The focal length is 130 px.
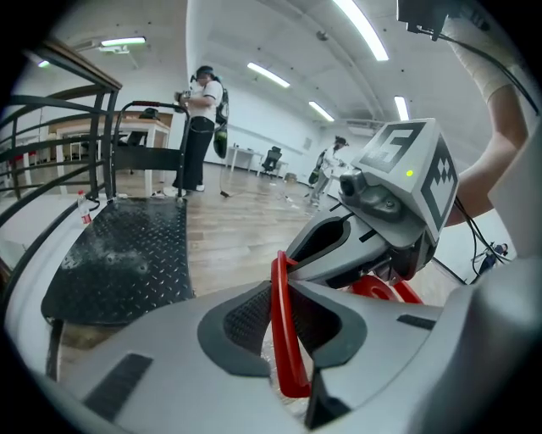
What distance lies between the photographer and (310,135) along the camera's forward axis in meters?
5.133

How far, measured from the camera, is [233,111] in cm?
340.0

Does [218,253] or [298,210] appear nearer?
[218,253]

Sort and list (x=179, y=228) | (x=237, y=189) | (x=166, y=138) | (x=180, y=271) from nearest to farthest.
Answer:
1. (x=180, y=271)
2. (x=179, y=228)
3. (x=166, y=138)
4. (x=237, y=189)

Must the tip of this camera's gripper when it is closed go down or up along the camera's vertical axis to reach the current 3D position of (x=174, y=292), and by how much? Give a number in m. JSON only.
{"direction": "down", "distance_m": 0.176}

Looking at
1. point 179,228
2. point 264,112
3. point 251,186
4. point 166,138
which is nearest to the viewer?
point 179,228

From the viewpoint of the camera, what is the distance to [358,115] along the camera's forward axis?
11.229 ft

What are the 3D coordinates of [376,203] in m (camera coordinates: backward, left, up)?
(-0.098, -0.089, 0.012)

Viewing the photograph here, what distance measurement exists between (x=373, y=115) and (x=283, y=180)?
4033 millimetres

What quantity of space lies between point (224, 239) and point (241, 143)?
441.0cm

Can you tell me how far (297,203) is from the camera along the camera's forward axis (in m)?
2.569

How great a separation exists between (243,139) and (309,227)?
5014 mm

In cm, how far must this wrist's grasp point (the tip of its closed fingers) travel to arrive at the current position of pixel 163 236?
64.0

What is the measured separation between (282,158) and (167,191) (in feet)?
15.887

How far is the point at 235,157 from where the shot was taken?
3619 millimetres

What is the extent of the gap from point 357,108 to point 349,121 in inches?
23.44

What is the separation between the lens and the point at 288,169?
5645mm

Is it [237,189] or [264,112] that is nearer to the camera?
[237,189]

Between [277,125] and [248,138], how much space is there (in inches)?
49.32

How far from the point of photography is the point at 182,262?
0.408 metres

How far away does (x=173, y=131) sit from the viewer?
2828 mm

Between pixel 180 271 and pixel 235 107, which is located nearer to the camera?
pixel 180 271

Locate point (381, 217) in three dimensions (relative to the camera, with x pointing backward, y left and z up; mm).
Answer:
(-95, -93, 0)

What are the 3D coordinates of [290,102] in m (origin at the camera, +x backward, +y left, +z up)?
(-3.951, -0.514, 4.392)

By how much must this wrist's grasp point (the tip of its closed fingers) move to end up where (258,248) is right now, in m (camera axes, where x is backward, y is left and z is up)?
(-0.824, 0.140, -0.178)

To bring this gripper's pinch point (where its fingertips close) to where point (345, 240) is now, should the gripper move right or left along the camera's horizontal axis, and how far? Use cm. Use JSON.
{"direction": "right", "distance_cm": 5.7}

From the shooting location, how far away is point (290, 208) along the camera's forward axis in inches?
81.68
